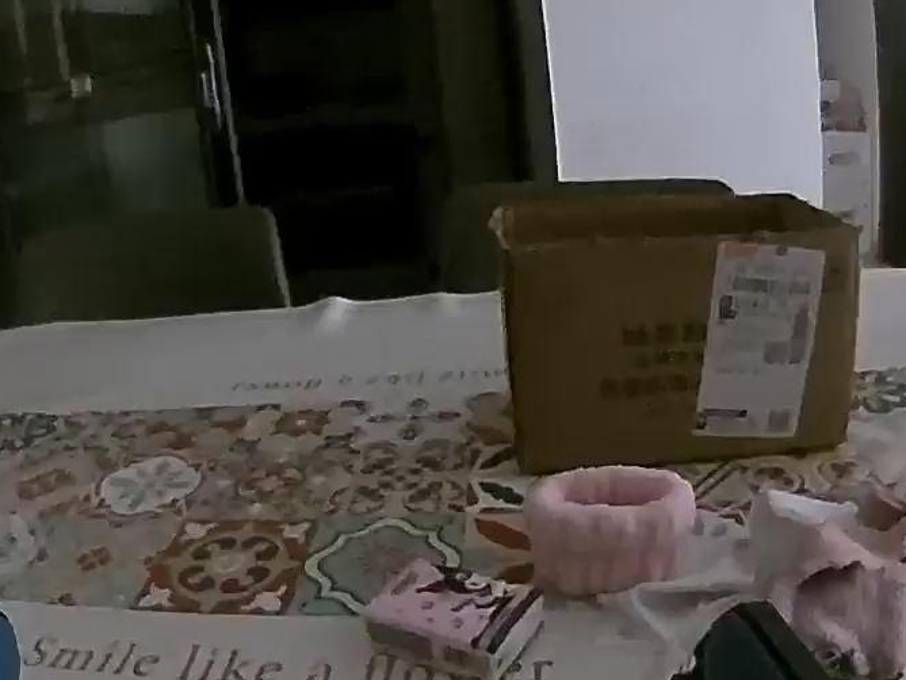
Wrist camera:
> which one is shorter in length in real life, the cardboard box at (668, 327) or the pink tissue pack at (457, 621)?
pink tissue pack
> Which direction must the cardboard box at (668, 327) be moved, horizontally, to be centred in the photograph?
left
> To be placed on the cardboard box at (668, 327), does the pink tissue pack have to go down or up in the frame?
up
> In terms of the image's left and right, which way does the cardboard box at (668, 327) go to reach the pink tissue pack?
left
